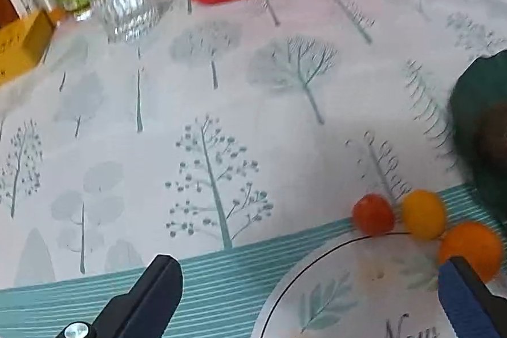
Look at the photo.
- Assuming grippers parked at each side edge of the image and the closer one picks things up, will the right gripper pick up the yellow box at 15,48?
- no
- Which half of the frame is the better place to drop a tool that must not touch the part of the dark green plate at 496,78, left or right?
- left
